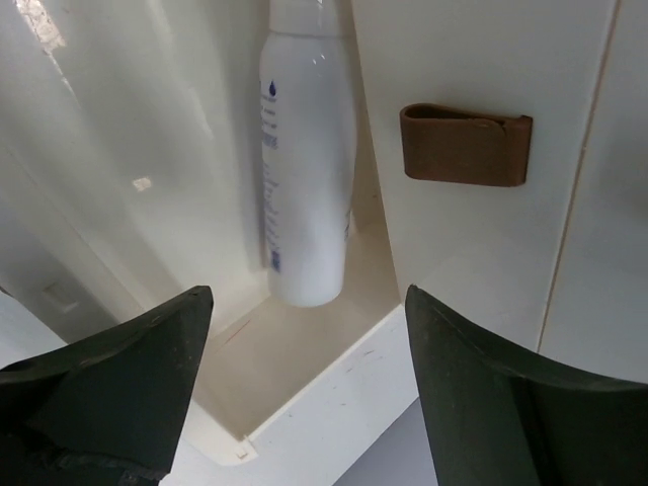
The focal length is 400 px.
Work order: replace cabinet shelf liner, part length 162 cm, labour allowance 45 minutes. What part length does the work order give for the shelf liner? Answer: 162 cm
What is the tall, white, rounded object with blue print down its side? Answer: It looks like a bottle or spray can.
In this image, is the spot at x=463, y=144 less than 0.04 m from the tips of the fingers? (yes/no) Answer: No
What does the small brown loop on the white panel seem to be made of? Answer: Leather or something leather-like
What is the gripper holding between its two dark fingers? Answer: Nothing
